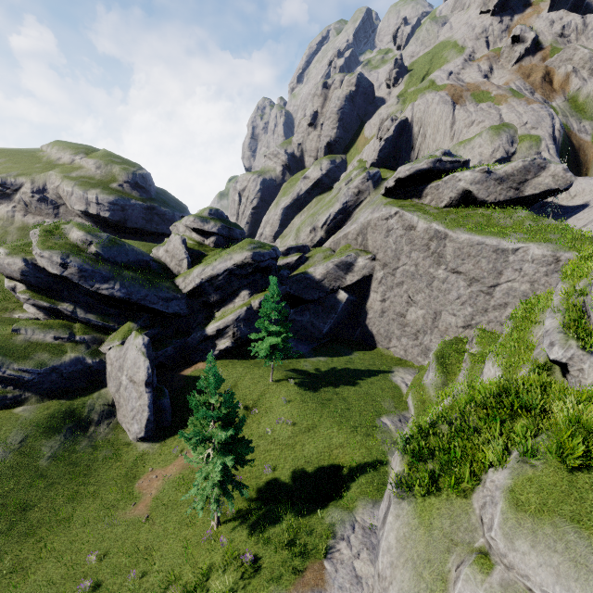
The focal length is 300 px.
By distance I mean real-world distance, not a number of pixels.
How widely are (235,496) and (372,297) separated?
90.9 ft

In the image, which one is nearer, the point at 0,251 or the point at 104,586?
the point at 104,586

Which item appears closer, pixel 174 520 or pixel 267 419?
pixel 174 520

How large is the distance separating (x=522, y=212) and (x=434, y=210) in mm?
8184

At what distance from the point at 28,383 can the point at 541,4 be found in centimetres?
11178

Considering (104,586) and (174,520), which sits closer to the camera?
(104,586)

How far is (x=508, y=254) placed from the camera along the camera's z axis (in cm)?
2512

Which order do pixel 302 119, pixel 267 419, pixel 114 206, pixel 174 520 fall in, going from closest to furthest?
pixel 174 520 < pixel 267 419 < pixel 114 206 < pixel 302 119

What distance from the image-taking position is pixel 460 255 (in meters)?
28.4

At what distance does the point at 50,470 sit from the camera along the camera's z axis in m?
22.2

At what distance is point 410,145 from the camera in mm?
55906

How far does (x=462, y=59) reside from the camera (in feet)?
204

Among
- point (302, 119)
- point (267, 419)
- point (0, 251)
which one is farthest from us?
point (302, 119)

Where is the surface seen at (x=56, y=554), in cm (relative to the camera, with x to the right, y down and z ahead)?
(-1437, 1542, 1772)

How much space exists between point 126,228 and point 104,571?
47.5 meters

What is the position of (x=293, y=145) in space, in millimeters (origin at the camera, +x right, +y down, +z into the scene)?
(-807, -37483, 73812)

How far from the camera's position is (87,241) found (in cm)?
3062

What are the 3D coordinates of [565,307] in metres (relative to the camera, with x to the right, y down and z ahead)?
(13.38, 0.53, 14.73)

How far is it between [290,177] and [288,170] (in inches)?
74.1

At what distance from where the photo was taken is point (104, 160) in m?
54.4

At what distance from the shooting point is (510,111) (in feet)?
156

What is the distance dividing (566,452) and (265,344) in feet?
69.6

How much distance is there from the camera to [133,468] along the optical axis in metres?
23.6
